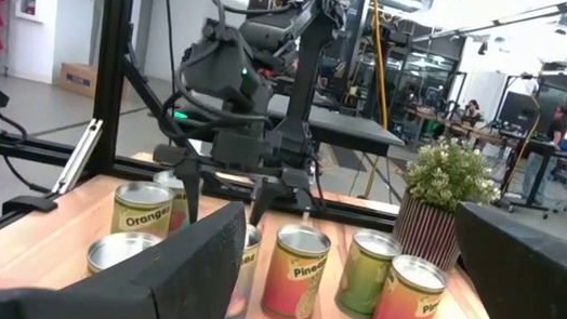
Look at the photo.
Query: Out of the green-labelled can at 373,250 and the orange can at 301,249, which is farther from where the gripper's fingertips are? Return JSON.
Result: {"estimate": "green-labelled can"}
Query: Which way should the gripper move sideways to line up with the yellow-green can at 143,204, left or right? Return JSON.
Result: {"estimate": "left"}
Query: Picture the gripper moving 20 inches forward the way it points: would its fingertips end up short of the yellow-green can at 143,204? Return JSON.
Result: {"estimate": false}
